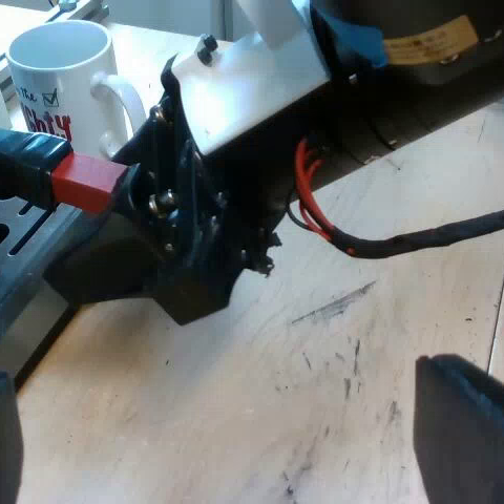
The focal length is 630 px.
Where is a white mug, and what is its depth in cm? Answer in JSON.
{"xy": [70, 89], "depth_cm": 47.2}
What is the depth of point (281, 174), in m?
0.223
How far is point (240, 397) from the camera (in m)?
0.368
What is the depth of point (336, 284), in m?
0.425
